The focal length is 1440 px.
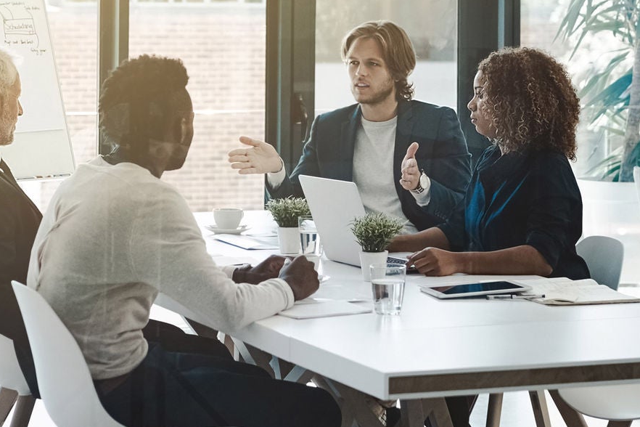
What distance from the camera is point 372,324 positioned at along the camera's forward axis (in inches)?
125

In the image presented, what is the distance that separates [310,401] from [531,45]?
1140 millimetres

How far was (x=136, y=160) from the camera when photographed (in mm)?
2222

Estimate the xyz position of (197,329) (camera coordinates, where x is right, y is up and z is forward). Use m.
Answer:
(-0.25, -0.23, 2.90)

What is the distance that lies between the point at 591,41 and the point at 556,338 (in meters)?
0.78

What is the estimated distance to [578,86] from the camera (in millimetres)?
2381

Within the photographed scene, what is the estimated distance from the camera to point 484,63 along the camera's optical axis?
259cm

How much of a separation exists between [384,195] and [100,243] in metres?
0.80

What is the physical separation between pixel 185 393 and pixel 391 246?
0.54 m

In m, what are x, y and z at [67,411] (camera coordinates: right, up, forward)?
(-0.47, -0.37, 2.67)

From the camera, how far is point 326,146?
2644mm

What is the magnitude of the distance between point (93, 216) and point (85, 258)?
10 centimetres

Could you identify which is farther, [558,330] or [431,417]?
[431,417]

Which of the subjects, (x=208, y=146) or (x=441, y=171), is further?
(x=441, y=171)

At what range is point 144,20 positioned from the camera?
217 centimetres

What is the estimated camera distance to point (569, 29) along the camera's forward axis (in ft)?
7.97

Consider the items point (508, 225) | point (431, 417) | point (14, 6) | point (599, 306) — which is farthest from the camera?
point (431, 417)

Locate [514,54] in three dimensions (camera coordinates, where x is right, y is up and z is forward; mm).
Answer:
(338, 278, 2557)

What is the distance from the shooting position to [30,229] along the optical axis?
225 centimetres

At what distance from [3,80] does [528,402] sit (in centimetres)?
149

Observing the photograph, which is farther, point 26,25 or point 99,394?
point 99,394

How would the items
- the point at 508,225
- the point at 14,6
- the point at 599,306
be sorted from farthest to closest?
the point at 508,225 > the point at 599,306 > the point at 14,6

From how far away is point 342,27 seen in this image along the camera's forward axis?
8.23ft
